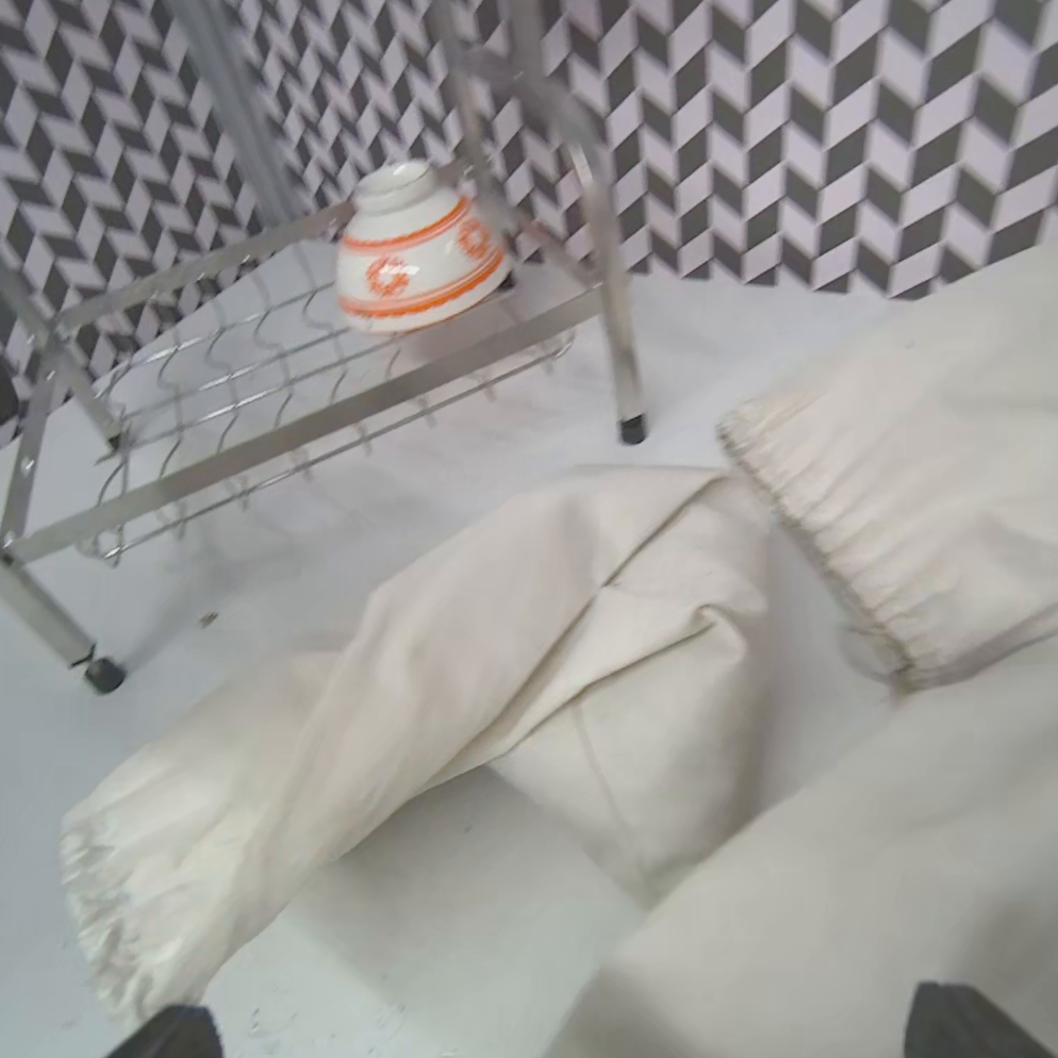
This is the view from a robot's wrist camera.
Operator: Set the gripper width for the orange-and-white bowl located at <424, 260>: how wide is it in m? Number only.
Robot: 0.096
Operator: What's the camera's distance to the orange-and-white bowl located at <424, 260> in m? Number only.
Robot: 0.437
